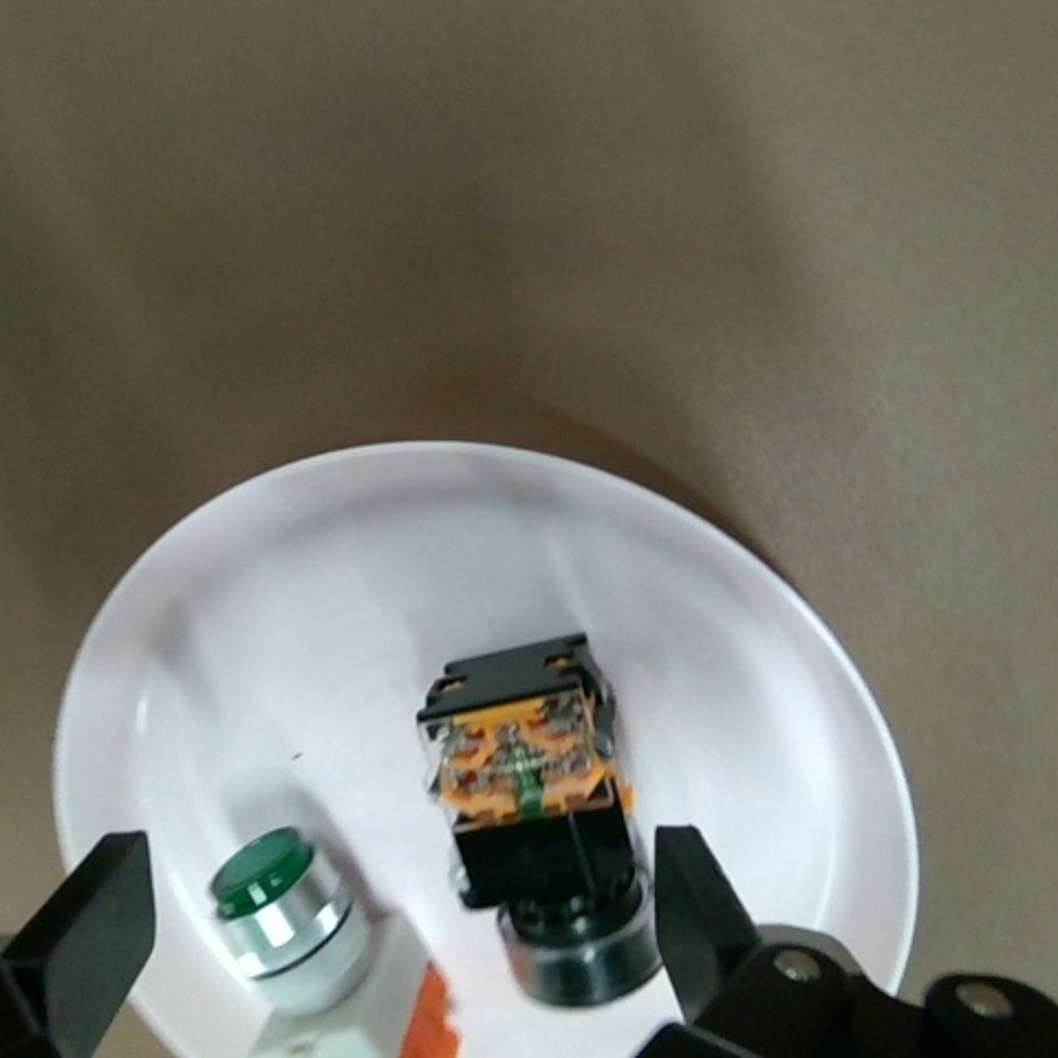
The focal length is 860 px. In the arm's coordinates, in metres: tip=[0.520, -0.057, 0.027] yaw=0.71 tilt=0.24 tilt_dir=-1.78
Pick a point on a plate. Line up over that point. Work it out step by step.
Plate: at (261, 660)
Going straight down, the gripper lands at: (431, 772)
Gap right in the image ≈ -0.037 m
Gap up in the image ≈ 0.025 m
Image right, in the arm's axes = (cos(yaw), sin(yaw)) = (cos(0.71), sin(0.71)) = (0.758, 0.652)
Image up, in the arm's axes = (-sin(yaw), cos(yaw)) = (-0.652, 0.758)
Move = gap right × image right + gap up × image up = -0.037 × (0.758, 0.652) + 0.025 × (-0.652, 0.758) = (-0.044, -0.005) m
New position = tip + move = (0.520, -0.057) + (-0.044, -0.005) = (0.476, -0.062) m
Length of the move = √((-0.044)² + (-0.005)²) = 0.044 m
Lined up already (within 0.02 m)? 0.044 ≥ 0.02, so no
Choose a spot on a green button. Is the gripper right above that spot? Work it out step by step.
Green button: at (265, 869)
Going straight down, the gripper lands at: (431, 772)
Gap right in the image ≈ -0.030 m
Gap up in the image ≈ -0.014 m
Image right, in the arm's axes = (cos(yaw), sin(yaw)) = (cos(0.71), sin(0.71)) = (0.758, 0.652)
Image up, in the arm's axes = (-sin(yaw), cos(yaw)) = (-0.652, 0.758)
Move = gap right × image right + gap up × image up = -0.030 × (0.758, 0.652) + (-0.014) × (-0.652, 0.758) = (-0.014, -0.030) m
New position = tip + move = (0.520, -0.057) + (-0.014, -0.030) = (0.506, -0.087) m
Length of the move = √((-0.014)² + (-0.030)²) = 0.033 m
Lined up (within 0.02 m)? 0.033 ≥ 0.02, so no
